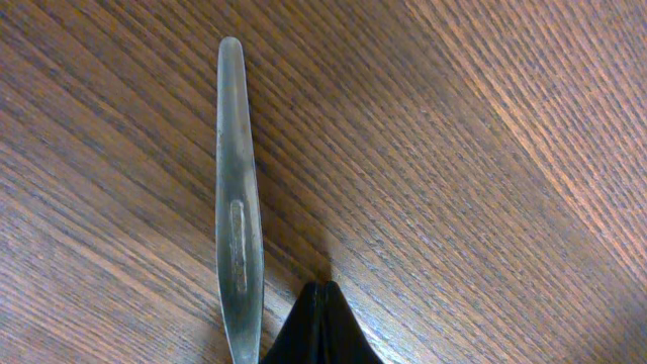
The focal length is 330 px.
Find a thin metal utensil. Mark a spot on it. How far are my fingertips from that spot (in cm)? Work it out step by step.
Where the fingertips would meet: pixel (321, 298), depth ~ 9.5 cm
Thin metal utensil: pixel (239, 238), depth ~ 8.8 cm
Forward = object depth - fingertip depth = 8.8 - 9.5 = -0.7 cm
Right of the fingertips ~ -2.2 cm
Down from the fingertips ~ -1.9 cm
Distance = sqrt(forward**2 + right**2 + down**2) = sqrt((-0.7)**2 + (-2.2)**2 + (-1.9)**2) = 3.0 cm
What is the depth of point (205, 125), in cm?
8.4
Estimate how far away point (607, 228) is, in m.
0.110
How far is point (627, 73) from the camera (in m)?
0.099
